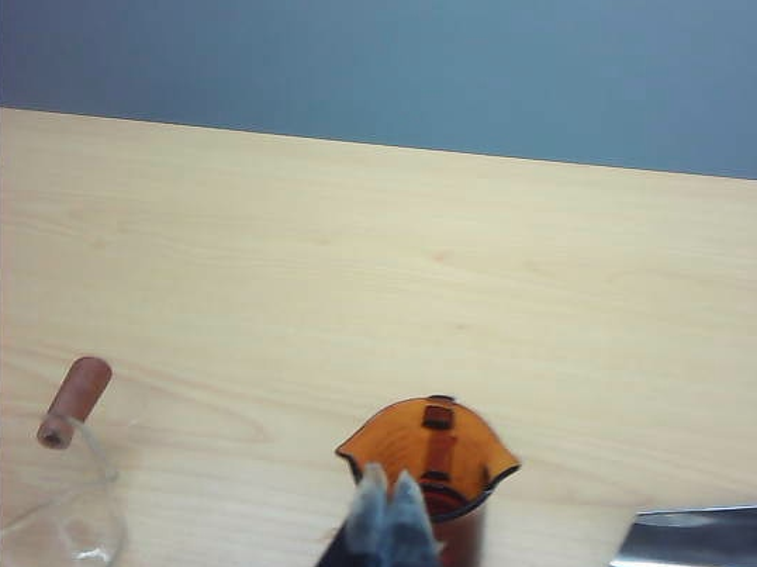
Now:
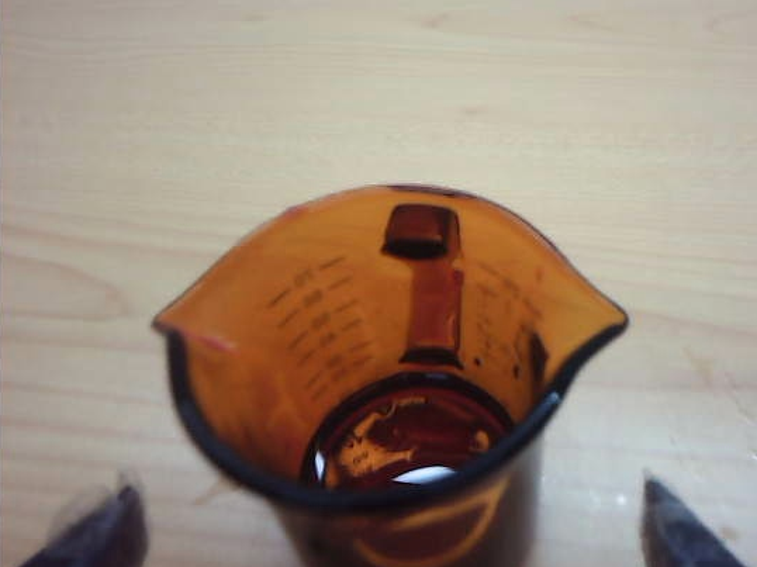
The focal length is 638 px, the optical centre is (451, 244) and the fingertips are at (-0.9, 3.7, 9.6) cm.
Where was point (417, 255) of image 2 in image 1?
[434, 427]
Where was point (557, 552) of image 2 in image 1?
out of view
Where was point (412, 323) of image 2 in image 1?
[429, 459]
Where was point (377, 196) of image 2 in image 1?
[421, 401]
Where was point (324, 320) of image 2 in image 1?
[393, 454]
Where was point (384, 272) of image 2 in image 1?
[420, 434]
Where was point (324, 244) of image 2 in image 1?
[398, 420]
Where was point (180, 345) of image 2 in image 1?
[353, 461]
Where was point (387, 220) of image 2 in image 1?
[424, 411]
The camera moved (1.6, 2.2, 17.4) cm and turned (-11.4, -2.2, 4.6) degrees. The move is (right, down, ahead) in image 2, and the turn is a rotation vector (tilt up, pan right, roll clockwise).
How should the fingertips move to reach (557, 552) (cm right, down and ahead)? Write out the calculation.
Match in image 1: out of view, so can't triangulate
Depth by eye ~ 13.1 cm
Right of the camera = (x - centre x) * depth / focal length = (557 - 451) * 13.1 / 638 = 2.2 cm
Down from the camera = (y - centre y) * depth / focal length = (552 - 244) * 13.1 / 638 = 6.3 cm
From the fingertips = (right, down, depth) - fingertips = (2.2, 6.3, 13.1) - (-0.9, 3.7, 9.6) = (3.1, 2.6, 3.5) cm
Is that point where the fingertips would close? no
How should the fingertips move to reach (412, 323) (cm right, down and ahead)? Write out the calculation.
Match in image 1: (429, 459)
Lens distortion: small
With the camera's turn undone = (429, 459) rotated by (11.4, 2.2, -4.6) degrees = (466, 325)
Shift in x = 466 - 412 = 54 px
Pixels from centre = 466 - 451 = 15 px
Depth = (focal length * move right - pixels from centre * move ahead) / shift = (638 * 1.6 - 15 * 17.4) / 54 = (1020.8 - 261) / 54 = 759.8 / 54 = 14.1 cm
Right of the camera = (x - centre x) * depth / focal length = (412 - 451) * 14.1 / 638 = -0.9 cm
Down from the camera = (y - centre y) * depth / focal length = (323 - 244) * 14.1 / 638 = 1.7 cm
From the fingertips = (right, down, depth) - fingertips = (-0.9, 1.7, 14.1) - (-0.9, 3.7, 9.6) = (0.0, -2.0, 4.5) cm
Is that point where the fingertips would close? no
